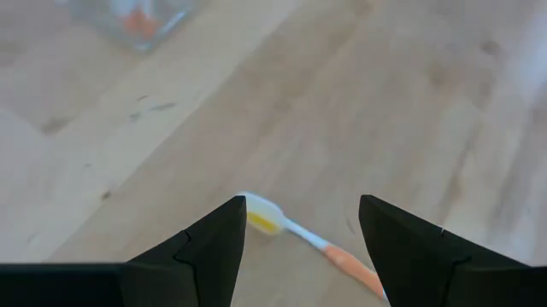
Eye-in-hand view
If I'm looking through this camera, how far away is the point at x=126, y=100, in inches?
Maybe 7 in.
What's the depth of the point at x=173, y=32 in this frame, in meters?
It's 0.19 m away.
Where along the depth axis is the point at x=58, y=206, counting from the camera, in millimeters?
149 mm.
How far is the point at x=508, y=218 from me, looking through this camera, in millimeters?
237 mm or so.
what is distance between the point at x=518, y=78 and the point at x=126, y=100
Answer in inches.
Approximately 15 in.
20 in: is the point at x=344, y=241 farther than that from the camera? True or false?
False
